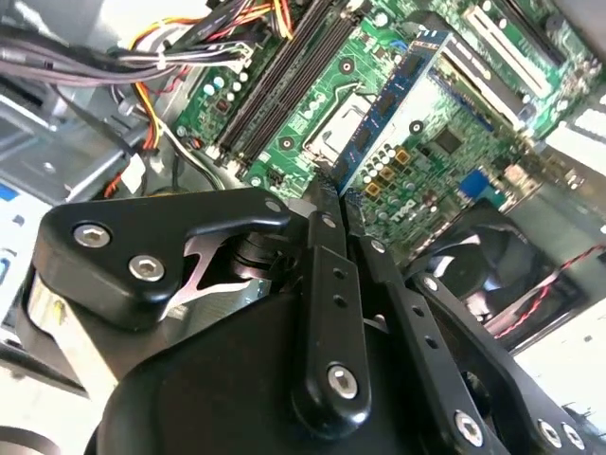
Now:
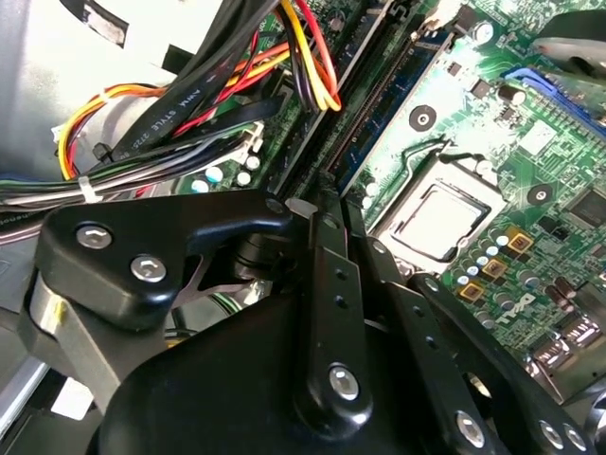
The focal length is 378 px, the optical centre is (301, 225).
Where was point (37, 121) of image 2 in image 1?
[107, 37]
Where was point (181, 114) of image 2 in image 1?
[213, 28]
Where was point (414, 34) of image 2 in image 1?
[342, 14]
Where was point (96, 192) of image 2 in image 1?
[165, 61]
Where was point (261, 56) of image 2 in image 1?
[257, 7]
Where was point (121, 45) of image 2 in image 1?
out of view
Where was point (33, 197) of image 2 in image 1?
[135, 57]
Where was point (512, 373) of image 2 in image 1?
on the gripper
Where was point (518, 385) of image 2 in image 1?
on the gripper
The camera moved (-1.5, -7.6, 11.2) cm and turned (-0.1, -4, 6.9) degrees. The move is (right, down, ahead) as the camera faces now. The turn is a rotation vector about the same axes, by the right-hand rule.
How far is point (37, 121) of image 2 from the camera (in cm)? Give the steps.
Match in image 1: (107, 37)
Lens distortion: small
With the camera's turn undone = (107, 37) rotated by (0.1, 4, -6.9) degrees = (119, 65)
Parallax in x = 119 - 37 = 82 px
Pixels from centre = 119 - 301 = -182 px
Depth = (focal length * move right - pixels from centre * move ahead) / parallax = (378 * (-1.5) - (-182) * 11.2) / 82 = (-567 - (-2038.4)) / 82 = 1471.4 / 82 = 17.9 cm
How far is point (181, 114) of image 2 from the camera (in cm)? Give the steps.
Match in image 1: (213, 28)
Lens distortion: small
With the camera's turn undone = (213, 28) rotated by (0.1, 4, -6.9) degrees = (218, 41)
Parallax in y = 41 - 114 = -73 px
Pixels from centre = 41 - 225 = -184 px
Depth = (focal length * move down - pixels from centre * move ahead) / parallax = (378 * (-7.6) - (-184) * 11.2) / (-73) = (-2872.8 - (-2060.8)) / (-73) = -812 / (-73) = 11.1 cm
